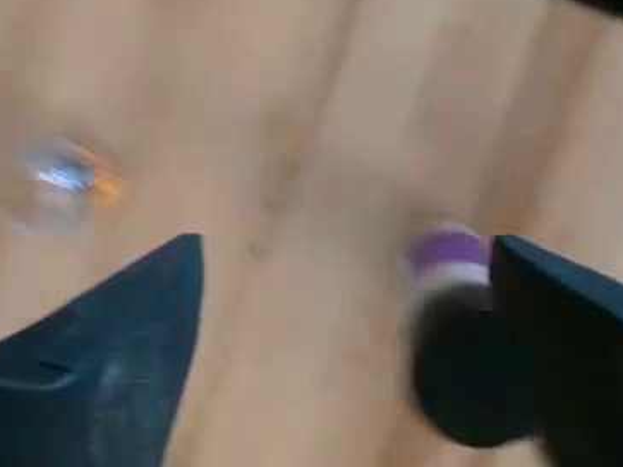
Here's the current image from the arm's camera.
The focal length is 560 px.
the dark-topped jar at [467, 364] distance from fingertips = 7.9 centimetres
end effector tip to the purple jar at [445, 251] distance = 12.5 centimetres
